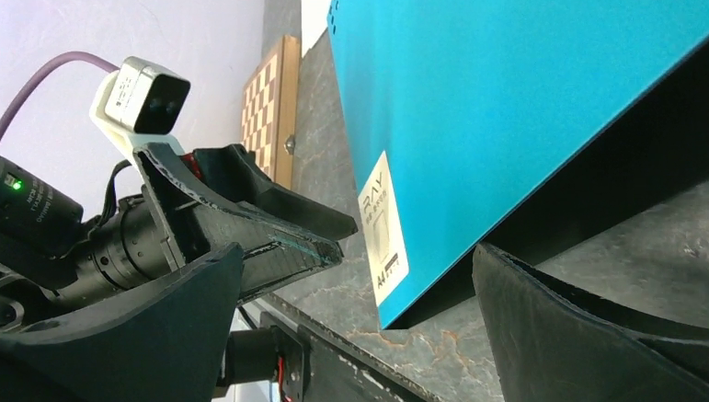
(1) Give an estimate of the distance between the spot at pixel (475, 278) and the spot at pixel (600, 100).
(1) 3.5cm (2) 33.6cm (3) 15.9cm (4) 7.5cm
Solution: (4)
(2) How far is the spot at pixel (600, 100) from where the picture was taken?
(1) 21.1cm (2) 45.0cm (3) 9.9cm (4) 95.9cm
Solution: (3)
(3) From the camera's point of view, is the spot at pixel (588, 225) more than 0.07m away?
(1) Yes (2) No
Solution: (1)
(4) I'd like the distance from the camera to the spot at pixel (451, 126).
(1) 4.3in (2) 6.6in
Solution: (2)
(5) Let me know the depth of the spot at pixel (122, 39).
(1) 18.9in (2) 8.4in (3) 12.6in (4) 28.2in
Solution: (4)
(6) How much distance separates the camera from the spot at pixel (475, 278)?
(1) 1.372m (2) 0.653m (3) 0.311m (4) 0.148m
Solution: (4)
